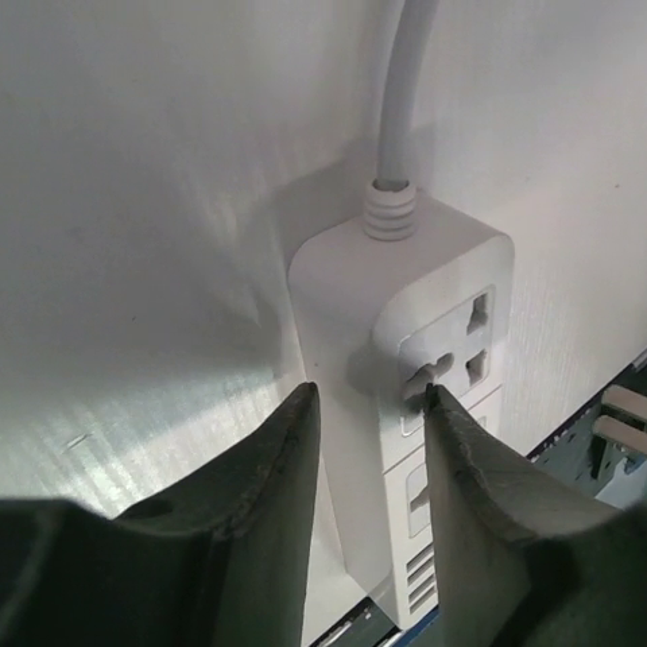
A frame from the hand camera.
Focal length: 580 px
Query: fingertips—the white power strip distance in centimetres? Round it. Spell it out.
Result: three centimetres
